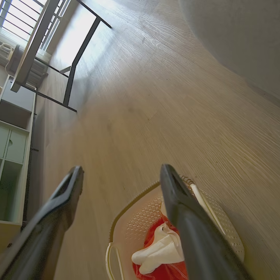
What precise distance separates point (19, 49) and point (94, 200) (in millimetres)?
2771

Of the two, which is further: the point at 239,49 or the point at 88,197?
the point at 88,197

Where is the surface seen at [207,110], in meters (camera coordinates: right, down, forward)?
(0.207, -0.089, 0.612)

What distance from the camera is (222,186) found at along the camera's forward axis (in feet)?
1.666

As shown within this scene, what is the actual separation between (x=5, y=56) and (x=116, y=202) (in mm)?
3098

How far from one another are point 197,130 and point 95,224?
0.597m

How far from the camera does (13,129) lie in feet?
5.431

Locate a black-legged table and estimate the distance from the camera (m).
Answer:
[34, 41], 1.059 m

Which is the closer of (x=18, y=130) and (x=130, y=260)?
(x=130, y=260)

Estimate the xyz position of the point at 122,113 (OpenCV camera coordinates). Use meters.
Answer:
(-0.085, -0.134, 0.962)

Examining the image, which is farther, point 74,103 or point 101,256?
point 74,103

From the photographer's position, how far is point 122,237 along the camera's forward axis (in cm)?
50.1

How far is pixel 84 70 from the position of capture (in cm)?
162.9

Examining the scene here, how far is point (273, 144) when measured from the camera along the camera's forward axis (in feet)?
1.507

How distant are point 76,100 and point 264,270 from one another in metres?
1.502

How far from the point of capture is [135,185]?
733 millimetres

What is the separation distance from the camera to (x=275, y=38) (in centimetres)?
21.1

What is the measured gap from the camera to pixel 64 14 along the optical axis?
9.058ft
